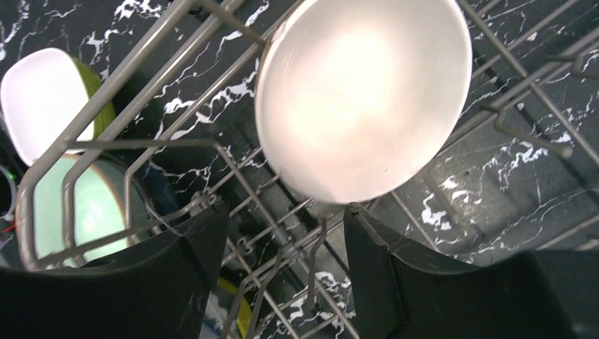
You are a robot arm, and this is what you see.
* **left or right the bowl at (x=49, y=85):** Left.
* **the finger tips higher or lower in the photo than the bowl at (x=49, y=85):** Lower.
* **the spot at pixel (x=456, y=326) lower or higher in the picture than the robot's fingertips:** Lower.
